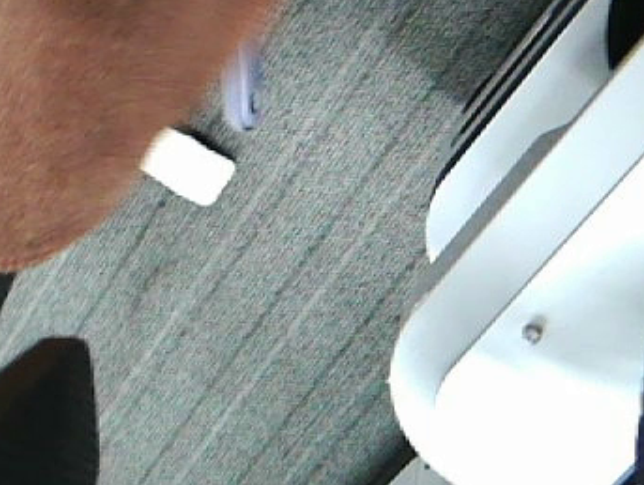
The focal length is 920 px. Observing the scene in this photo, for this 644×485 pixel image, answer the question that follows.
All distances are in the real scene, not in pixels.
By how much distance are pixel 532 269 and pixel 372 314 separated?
63.1 centimetres

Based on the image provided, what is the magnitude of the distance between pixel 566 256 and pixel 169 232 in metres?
0.716

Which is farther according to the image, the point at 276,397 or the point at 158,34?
the point at 276,397

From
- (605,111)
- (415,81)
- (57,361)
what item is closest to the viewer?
(57,361)

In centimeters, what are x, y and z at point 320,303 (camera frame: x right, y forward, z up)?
(-0.2, 103.9, -6.7)

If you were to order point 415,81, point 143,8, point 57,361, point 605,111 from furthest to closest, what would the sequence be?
point 415,81 → point 605,111 → point 143,8 → point 57,361

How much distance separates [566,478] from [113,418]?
0.843 m

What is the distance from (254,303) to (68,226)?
825mm

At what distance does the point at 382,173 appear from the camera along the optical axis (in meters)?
0.960

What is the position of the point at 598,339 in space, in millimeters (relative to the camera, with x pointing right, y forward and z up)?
(119, 402, -42)

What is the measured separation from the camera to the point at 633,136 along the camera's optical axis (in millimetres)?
370

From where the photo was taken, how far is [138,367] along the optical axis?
114.2 cm

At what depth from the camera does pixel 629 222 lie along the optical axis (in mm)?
378

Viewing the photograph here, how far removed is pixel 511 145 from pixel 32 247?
391 mm

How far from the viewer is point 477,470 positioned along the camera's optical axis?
0.442m

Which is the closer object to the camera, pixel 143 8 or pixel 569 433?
pixel 143 8

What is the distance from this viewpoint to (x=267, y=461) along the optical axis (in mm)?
1139

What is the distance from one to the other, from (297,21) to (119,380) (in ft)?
1.662

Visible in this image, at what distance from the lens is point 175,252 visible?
3.483 ft

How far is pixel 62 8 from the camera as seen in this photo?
7.78 inches

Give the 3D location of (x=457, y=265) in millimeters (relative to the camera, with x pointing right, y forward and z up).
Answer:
(62, 422, -11)

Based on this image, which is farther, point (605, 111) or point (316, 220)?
point (316, 220)

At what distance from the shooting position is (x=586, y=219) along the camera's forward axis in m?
0.382
